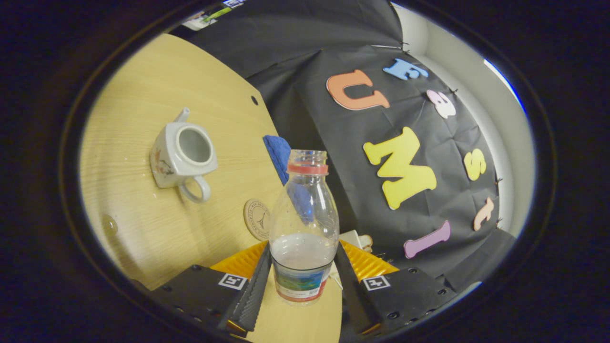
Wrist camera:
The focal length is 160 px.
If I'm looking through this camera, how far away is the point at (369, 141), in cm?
Around 65.6 cm.
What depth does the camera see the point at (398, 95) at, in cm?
Around 66.7 cm.
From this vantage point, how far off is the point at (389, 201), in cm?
Around 61.1 cm.
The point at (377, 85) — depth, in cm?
Around 69.4 cm.
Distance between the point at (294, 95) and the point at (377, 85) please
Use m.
Around 0.504 m.
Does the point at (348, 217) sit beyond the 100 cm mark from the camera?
No.
